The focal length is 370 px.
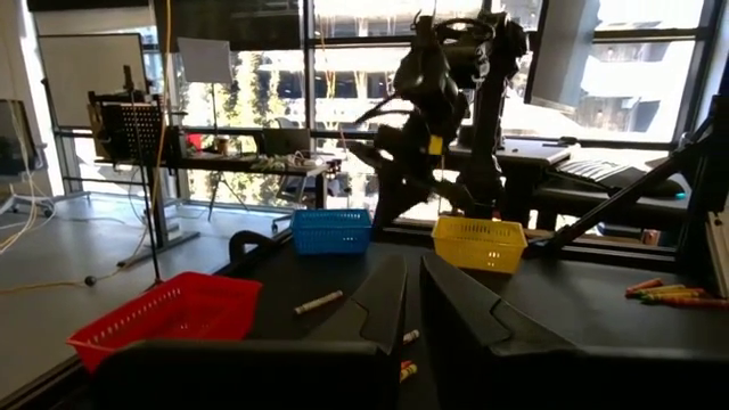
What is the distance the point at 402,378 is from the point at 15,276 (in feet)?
10.359

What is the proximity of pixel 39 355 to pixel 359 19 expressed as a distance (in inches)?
117.78

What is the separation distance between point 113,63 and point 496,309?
4.167 m

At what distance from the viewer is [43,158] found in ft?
11.461

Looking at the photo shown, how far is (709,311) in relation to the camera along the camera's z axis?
20.01 inches

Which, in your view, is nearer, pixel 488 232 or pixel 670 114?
pixel 488 232

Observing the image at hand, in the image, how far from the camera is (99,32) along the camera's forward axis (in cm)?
344.9

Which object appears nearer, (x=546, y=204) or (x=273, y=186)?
(x=546, y=204)

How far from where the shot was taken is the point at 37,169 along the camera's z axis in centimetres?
342.8

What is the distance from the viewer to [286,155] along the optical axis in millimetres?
2480

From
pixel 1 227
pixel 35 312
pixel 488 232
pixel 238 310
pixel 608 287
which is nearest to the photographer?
pixel 238 310

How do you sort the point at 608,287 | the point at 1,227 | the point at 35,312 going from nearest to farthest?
1. the point at 608,287
2. the point at 35,312
3. the point at 1,227

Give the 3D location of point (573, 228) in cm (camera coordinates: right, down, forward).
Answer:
(38.3, 3.7, 68.3)

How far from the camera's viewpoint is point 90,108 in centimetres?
220.5

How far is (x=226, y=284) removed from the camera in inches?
17.58

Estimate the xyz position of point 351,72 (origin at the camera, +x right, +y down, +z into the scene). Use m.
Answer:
(-0.142, -1.173, 3.167)

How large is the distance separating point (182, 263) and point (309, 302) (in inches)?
97.20

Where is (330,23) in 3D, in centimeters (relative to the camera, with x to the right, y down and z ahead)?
(-31.3, -156.6, 310.0)

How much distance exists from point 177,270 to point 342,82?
199.3cm

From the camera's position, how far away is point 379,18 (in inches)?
118.08

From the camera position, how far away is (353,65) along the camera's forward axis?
314.9 cm

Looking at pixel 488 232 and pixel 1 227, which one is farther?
pixel 1 227

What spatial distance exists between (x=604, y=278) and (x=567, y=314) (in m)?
0.163
